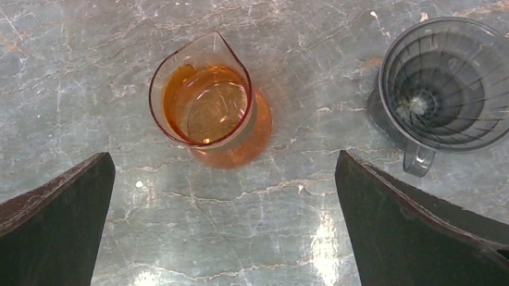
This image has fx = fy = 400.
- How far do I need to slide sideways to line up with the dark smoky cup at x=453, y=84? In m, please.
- For the dark smoky cup at x=453, y=84: 0.198 metres right.
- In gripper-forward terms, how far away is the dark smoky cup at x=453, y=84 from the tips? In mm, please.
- 155 millimetres or so.
